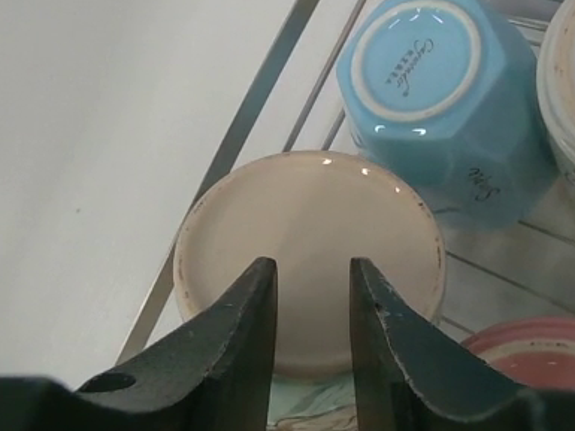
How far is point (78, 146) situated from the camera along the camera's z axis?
1.554 ft

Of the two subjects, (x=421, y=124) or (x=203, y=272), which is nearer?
(x=203, y=272)

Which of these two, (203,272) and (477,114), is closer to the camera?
(203,272)

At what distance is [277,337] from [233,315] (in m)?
0.039

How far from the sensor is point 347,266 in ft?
0.491

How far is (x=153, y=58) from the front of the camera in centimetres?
45.8

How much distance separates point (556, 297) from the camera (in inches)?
11.09

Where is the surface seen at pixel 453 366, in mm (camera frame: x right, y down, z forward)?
(23, 21, 81)

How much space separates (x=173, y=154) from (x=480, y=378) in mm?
369

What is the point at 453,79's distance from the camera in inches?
7.48

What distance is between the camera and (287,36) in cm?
26.2

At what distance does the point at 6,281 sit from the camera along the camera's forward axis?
47.6 centimetres

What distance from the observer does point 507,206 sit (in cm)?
24.2

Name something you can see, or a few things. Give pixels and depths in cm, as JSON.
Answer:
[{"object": "light blue cup", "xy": [438, 97], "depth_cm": 19.2}]

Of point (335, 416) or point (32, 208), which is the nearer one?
point (335, 416)

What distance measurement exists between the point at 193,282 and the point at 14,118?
43.9 centimetres

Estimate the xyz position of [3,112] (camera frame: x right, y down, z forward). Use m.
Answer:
(-0.251, -0.092, 0.531)
